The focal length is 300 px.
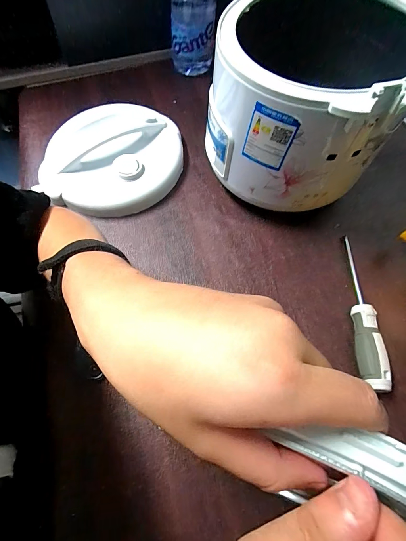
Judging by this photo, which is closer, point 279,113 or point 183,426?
point 183,426

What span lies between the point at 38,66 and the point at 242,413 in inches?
26.58

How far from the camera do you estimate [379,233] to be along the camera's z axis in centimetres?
43.4

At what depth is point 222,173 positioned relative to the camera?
38.8cm

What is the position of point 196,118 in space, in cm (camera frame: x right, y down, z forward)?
(-1.6, -29.5, 58.0)

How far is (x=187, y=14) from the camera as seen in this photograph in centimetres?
48.6

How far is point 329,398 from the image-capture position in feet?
0.375

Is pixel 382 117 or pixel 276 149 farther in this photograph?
pixel 276 149

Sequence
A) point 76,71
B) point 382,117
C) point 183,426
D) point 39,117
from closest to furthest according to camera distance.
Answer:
point 183,426 → point 382,117 → point 39,117 → point 76,71

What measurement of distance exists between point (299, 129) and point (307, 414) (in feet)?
0.839

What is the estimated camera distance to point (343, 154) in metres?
0.312

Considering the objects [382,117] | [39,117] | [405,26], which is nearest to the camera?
[382,117]

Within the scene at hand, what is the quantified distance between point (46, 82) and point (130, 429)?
610 mm

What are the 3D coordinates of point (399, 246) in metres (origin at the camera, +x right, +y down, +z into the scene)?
(0.251, -0.034, 0.428)

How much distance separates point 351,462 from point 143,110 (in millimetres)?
492

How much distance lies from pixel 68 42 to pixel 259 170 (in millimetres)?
728

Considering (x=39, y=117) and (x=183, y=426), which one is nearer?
(x=183, y=426)

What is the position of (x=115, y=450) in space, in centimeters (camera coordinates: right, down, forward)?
(-8.8, 17.9, 29.9)

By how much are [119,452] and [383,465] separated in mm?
249

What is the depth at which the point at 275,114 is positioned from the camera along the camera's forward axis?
28.0 cm

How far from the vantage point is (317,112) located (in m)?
0.268

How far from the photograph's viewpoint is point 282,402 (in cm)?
10.9

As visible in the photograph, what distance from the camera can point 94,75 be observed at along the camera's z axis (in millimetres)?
552
